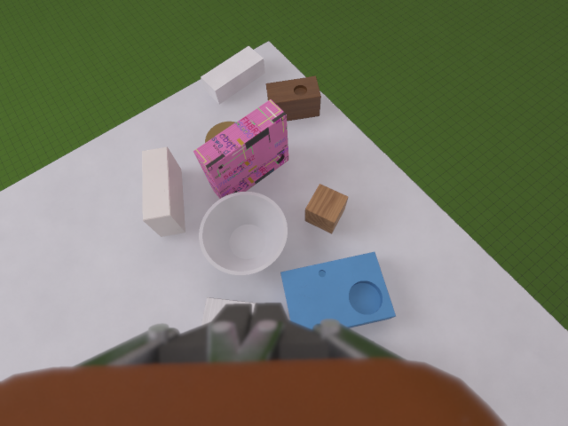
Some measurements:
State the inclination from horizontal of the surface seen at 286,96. about 1°
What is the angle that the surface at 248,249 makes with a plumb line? about 90°
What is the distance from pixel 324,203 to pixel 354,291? about 93 mm
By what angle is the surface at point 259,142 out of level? about 90°
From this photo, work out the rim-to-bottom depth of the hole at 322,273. about 4 mm
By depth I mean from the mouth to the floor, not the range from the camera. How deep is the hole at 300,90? about 5 mm
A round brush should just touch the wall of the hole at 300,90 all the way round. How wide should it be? about 16 mm
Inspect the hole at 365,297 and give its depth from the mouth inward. about 10 mm
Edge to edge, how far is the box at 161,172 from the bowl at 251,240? about 27 mm
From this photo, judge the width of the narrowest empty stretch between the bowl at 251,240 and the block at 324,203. about 23 mm
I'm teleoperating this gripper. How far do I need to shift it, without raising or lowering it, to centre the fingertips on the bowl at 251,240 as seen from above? about 122 mm
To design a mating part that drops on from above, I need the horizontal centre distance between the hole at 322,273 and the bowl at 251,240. about 89 mm
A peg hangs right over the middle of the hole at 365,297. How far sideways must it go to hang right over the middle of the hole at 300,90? about 250 mm
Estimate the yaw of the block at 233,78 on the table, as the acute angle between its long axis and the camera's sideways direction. about 41°
